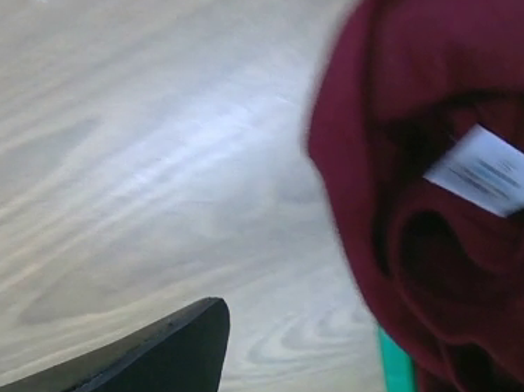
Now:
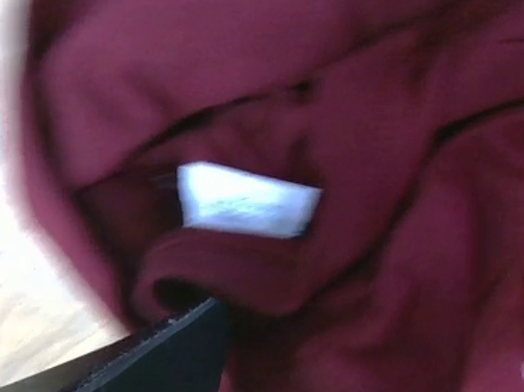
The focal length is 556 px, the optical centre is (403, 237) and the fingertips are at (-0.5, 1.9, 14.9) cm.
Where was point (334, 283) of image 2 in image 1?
out of view
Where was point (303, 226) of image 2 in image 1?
out of view
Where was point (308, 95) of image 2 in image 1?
out of view
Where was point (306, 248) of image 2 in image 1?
out of view
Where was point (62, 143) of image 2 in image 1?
[377, 85]
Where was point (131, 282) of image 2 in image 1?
[386, 211]
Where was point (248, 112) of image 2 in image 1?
out of view
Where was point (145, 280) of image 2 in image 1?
[399, 212]
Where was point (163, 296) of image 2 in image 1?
[410, 229]
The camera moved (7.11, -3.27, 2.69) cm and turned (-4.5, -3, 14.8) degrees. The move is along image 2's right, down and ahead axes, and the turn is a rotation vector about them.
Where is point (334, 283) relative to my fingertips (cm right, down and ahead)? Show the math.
Match in image 1: out of view, so can't triangulate
Estimated depth: about 14.9 cm
Right of the camera = (x - centre x) * depth / focal length = (334 - 403) * 14.9 / 556 = -1.8 cm
Down from the camera = (y - centre y) * depth / focal length = (283 - 237) * 14.9 / 556 = 1.2 cm
From the fingertips = (right, down, depth) - fingertips = (-1.8, 1.2, 14.9) - (-0.5, 1.9, 14.9) = (-1.3, -0.7, 0.0) cm
Between the fingers? maybe
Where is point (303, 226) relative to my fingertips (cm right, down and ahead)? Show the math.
Match in image 1: out of view, so can't triangulate
Estimated depth: about 14.8 cm
Right of the camera = (x - centre x) * depth / focal length = (303 - 403) * 14.8 / 556 = -2.7 cm
Down from the camera = (y - centre y) * depth / focal length = (226 - 237) * 14.8 / 556 = -0.3 cm
From the fingertips = (right, down, depth) - fingertips = (-2.7, -0.3, 14.8) - (-0.5, 1.9, 14.9) = (-2.2, -2.2, -0.1) cm
Between the fingers? no
